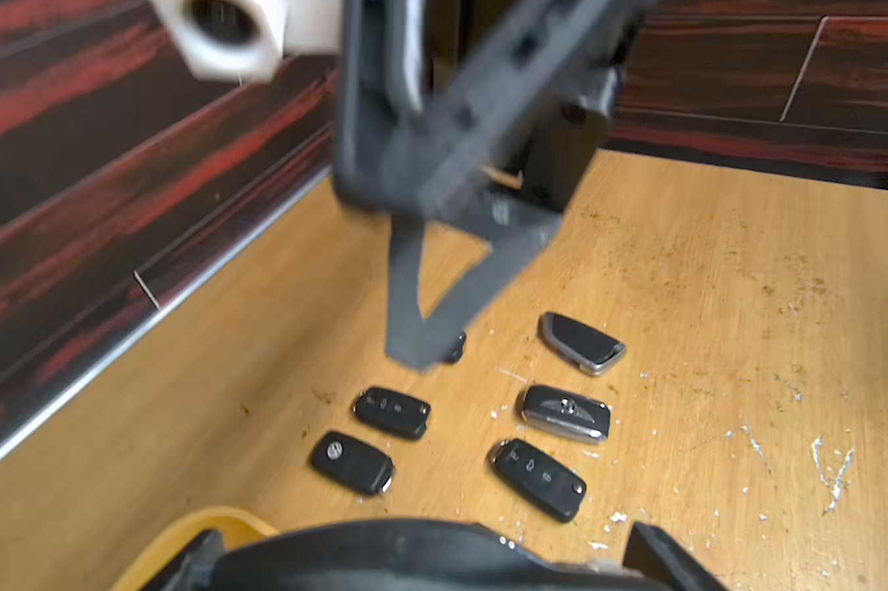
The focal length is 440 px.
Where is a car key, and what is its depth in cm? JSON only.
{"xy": [525, 466], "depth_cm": 32.9}
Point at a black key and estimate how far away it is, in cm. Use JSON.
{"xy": [385, 409], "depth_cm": 37.7}
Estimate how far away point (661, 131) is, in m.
0.624
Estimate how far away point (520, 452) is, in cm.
33.6
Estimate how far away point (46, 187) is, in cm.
41.5
